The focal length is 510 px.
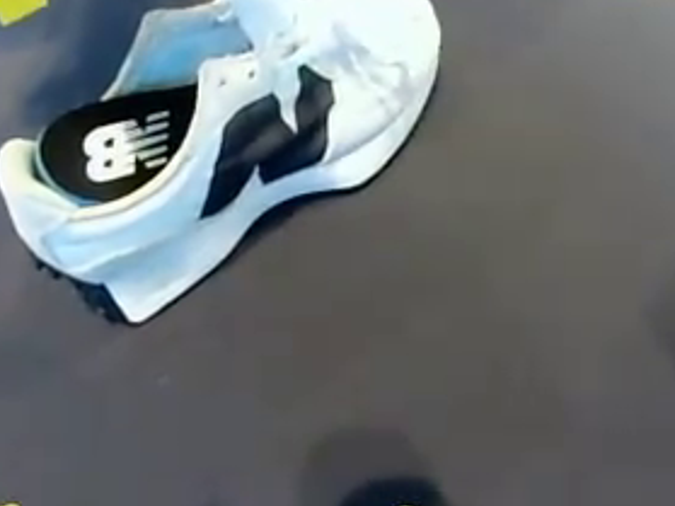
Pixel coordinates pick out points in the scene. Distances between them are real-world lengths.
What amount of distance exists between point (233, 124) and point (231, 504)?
0.192 m

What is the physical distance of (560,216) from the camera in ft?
0.979

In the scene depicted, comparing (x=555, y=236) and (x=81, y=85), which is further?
(x=81, y=85)

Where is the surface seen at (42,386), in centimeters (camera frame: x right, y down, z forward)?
(-18.1, 8.0, 26.8)

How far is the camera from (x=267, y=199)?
0.952ft

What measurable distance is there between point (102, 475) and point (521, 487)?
0.766 feet

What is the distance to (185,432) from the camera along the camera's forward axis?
255 mm

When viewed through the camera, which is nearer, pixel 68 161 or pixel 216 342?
pixel 68 161

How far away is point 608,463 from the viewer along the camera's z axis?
0.783 ft

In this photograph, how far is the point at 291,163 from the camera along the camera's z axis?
0.892 feet

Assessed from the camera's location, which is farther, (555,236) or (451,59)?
(451,59)

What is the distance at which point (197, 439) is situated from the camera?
25.4 centimetres

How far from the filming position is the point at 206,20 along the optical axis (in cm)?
24.7

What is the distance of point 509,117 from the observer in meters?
0.329

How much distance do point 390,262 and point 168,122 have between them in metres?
0.144

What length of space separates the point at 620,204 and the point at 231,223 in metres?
0.251

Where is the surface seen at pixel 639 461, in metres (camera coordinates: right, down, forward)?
(0.181, 0.105, 0.238)

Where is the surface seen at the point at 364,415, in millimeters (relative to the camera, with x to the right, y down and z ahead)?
(16, 83, 256)

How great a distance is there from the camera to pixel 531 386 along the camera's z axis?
10.18 inches

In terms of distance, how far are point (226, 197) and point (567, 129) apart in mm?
237

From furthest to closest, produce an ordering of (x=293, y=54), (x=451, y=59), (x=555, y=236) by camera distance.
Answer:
(x=451, y=59), (x=555, y=236), (x=293, y=54)

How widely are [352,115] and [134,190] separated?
0.125m

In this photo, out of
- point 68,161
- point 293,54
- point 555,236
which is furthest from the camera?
point 555,236
